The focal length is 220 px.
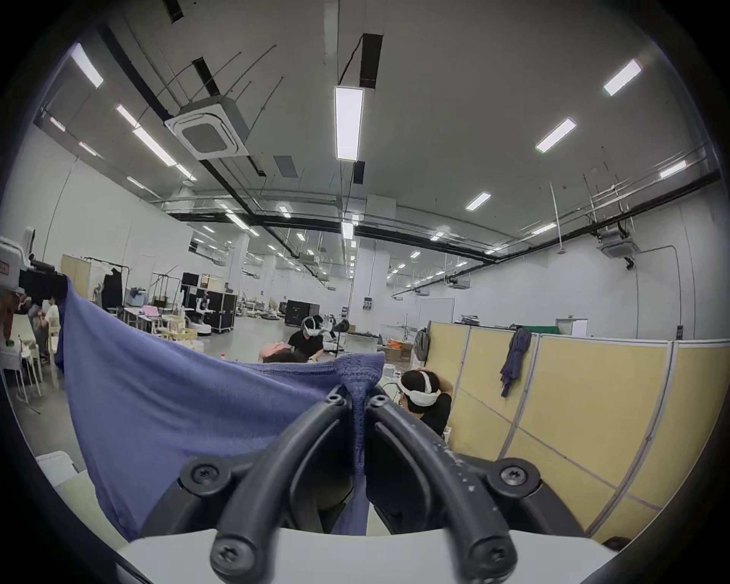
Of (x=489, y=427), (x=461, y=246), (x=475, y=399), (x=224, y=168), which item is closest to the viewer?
(x=489, y=427)

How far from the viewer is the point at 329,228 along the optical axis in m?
6.02

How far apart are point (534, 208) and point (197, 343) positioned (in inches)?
364.05

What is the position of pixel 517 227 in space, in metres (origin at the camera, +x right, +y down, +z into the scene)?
(5.689, -2.439, 6.569)

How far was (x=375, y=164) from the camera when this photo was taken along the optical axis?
16.969 feet

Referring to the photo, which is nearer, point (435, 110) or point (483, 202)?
point (435, 110)

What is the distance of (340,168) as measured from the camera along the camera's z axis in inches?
211.61

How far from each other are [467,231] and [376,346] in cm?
542.0

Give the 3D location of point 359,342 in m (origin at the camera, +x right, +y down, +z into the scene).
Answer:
(-0.184, 1.427, 6.024)

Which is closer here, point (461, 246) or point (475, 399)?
point (475, 399)

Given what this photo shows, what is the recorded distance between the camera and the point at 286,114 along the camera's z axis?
345.6 centimetres

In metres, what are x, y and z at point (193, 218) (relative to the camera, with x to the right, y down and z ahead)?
(-5.916, -2.547, 5.579)

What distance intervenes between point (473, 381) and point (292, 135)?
19.450 ft

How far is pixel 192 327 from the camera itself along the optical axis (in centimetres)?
440.7

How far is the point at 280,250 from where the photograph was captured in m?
8.29

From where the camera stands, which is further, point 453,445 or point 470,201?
point 470,201

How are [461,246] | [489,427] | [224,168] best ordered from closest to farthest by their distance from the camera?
[489,427], [224,168], [461,246]

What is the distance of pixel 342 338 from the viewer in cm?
618.0

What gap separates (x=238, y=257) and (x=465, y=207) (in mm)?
8612

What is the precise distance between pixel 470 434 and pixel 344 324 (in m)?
4.32

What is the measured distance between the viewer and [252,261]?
27.028 feet

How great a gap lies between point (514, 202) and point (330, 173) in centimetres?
572.4

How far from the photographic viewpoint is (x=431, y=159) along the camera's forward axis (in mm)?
4581
